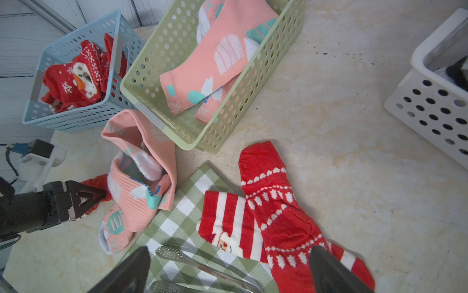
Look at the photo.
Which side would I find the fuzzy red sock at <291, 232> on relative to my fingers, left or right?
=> right
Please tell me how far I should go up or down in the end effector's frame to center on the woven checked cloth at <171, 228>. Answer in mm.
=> 143 mm down
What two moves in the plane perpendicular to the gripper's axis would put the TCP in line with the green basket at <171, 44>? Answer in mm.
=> 120 mm to the left, 127 mm up
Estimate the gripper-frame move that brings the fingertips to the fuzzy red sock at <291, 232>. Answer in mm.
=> 79 mm to the right, 93 mm down, 90 mm forward
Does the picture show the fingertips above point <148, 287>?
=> yep
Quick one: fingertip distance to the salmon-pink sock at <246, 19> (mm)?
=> 286 mm
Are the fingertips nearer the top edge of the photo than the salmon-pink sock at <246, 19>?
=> nope
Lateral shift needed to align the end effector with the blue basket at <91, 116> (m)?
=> 0.314 m to the left
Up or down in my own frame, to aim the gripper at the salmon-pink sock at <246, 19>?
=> up
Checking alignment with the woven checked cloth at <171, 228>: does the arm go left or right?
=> left
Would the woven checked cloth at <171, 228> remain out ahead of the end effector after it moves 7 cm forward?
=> yep
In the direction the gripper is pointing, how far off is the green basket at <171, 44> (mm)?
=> 315 mm
